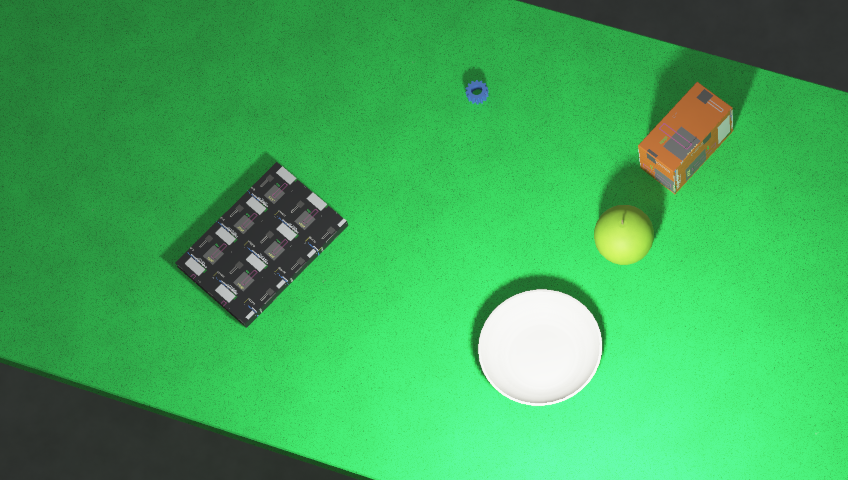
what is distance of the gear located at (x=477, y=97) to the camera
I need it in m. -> 3.88
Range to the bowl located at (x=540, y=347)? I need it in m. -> 3.73
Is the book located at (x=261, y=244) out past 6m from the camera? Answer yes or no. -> No.
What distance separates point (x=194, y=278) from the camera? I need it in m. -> 3.82
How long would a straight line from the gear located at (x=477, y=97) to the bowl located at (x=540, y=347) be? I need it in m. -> 0.38
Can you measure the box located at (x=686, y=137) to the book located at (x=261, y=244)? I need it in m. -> 0.60
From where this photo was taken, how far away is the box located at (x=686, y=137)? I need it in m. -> 3.75
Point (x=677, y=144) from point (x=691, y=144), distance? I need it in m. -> 0.02
